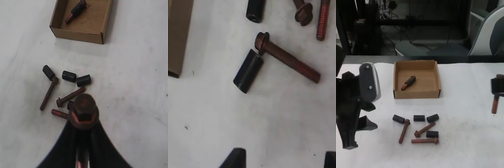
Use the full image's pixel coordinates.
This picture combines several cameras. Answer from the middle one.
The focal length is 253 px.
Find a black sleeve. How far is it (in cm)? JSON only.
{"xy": [247, 71], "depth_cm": 22.7}
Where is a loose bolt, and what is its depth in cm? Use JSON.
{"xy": [286, 56], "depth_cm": 21.7}
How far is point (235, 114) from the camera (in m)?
0.235
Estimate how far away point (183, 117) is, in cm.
24.5
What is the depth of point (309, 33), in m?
0.227
